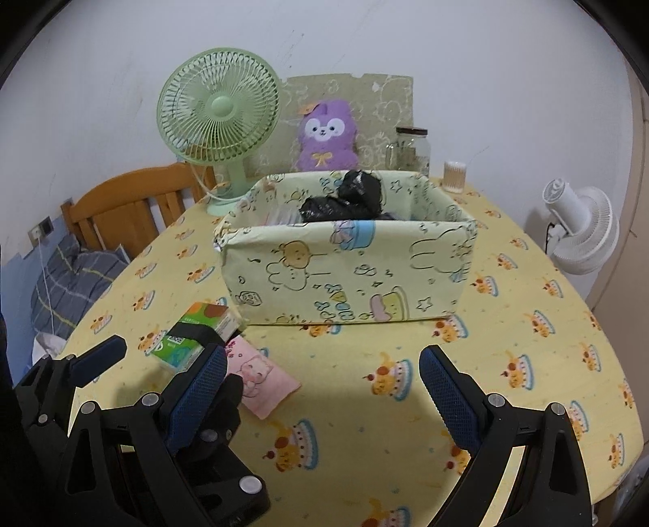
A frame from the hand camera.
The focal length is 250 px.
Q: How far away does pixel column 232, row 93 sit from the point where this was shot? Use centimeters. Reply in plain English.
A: I'd say 29.2 cm.
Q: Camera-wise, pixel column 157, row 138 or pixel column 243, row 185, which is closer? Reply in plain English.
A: That would be pixel column 243, row 185.
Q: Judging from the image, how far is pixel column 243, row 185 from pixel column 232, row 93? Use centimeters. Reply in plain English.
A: 21.5 cm
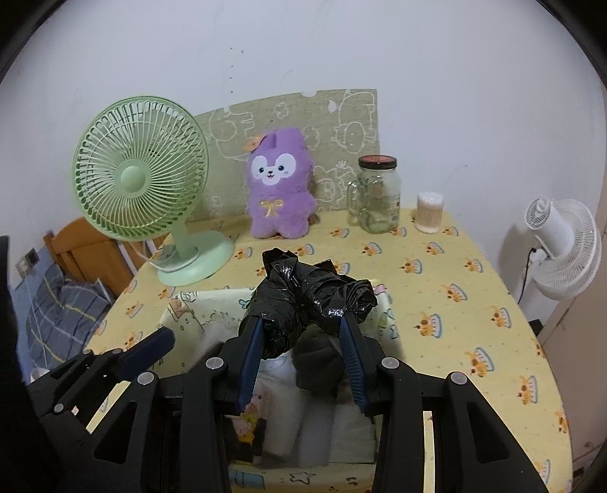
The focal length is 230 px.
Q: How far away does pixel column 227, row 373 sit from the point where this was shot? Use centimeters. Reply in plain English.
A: I'd say 7.3 cm.
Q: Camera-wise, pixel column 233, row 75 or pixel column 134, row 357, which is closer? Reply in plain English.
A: That would be pixel column 134, row 357.
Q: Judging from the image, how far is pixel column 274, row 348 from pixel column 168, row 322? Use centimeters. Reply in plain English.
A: 12.3 cm
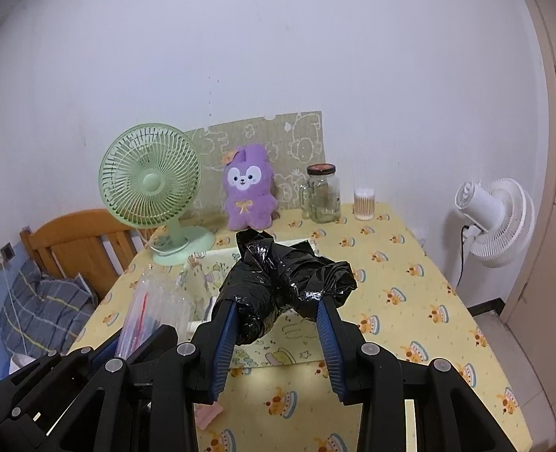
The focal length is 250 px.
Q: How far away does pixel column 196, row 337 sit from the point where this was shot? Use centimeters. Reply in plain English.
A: I'd say 8.3 cm.
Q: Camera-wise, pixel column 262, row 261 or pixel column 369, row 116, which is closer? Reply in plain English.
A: That would be pixel column 262, row 261.
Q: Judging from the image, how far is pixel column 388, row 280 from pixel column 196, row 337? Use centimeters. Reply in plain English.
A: 38.0 cm
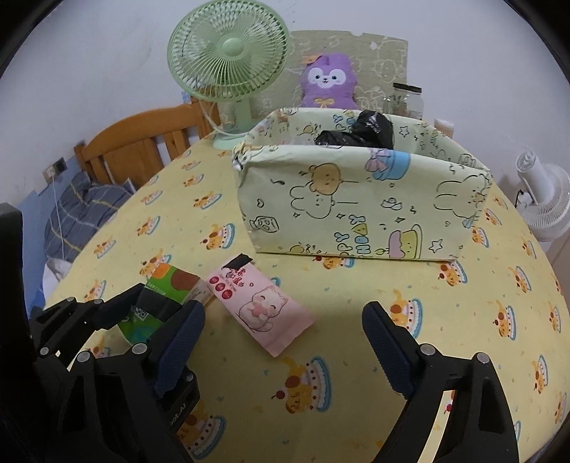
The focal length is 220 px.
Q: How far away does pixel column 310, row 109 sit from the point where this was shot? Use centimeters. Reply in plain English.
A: I'd say 22.3 cm.
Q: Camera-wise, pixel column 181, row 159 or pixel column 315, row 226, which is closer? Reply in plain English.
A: That would be pixel column 315, row 226.
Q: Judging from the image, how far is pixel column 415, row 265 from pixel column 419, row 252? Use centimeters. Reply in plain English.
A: 1.7 cm
